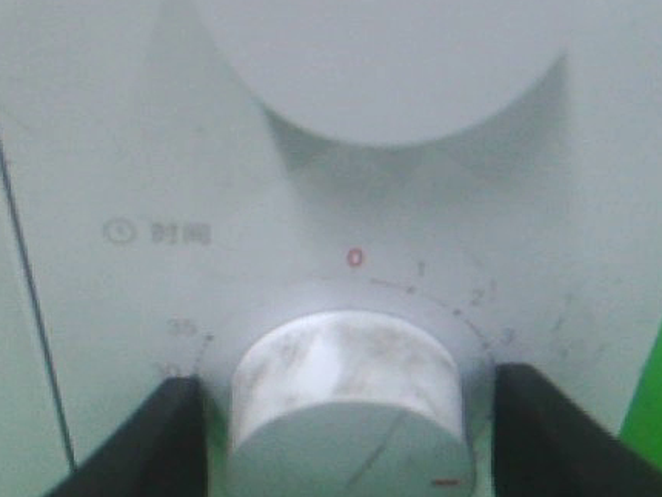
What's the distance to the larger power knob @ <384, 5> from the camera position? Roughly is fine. Approximately 3 inches.
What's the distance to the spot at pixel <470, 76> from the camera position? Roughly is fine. Approximately 3 inches.
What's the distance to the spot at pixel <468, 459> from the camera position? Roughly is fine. Approximately 4 inches.
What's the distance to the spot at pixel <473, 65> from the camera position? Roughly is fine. Approximately 3 inches.
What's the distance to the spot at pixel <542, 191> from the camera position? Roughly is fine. Approximately 4 inches.
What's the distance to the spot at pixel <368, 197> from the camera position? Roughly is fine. Approximately 4 inches.
